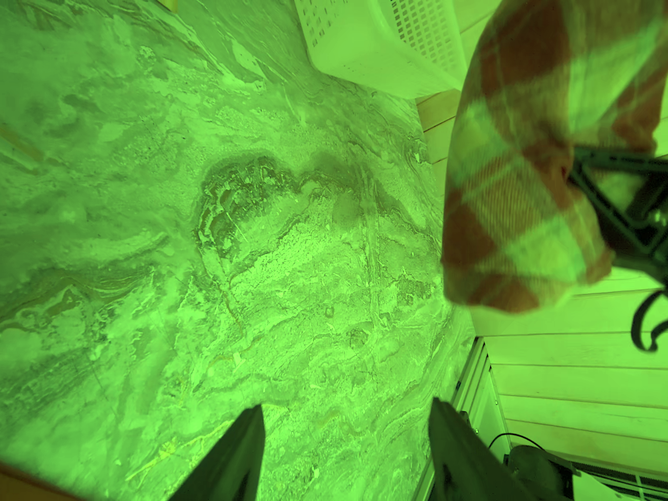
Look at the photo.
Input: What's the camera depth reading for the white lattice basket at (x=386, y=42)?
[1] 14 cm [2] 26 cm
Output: 2
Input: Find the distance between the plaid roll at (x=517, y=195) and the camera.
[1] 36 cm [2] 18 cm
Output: 2
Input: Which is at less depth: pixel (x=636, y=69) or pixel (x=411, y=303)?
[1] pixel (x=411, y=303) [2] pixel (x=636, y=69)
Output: 2
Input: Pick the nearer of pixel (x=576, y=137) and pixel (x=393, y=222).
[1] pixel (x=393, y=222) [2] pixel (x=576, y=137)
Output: 2
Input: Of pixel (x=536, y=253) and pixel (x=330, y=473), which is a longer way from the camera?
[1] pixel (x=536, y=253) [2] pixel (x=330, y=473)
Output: 2
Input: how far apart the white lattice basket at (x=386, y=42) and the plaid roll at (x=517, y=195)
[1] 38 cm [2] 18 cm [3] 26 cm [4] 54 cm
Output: 2
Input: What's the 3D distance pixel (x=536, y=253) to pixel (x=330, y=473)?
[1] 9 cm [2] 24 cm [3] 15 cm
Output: 2
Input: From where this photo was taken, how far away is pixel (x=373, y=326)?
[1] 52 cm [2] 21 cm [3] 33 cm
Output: 3
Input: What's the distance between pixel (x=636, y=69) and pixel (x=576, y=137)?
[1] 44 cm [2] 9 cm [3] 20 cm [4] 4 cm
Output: 4
